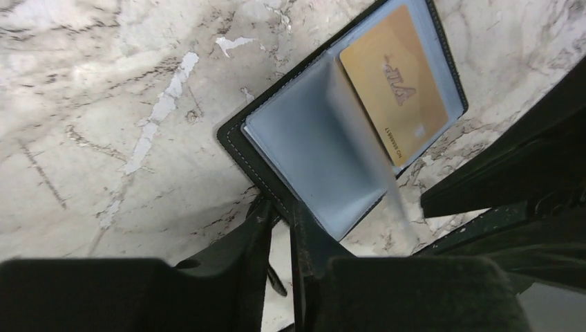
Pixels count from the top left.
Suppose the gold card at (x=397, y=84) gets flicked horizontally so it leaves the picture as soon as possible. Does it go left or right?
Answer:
right
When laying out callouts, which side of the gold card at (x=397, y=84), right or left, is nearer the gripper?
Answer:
left
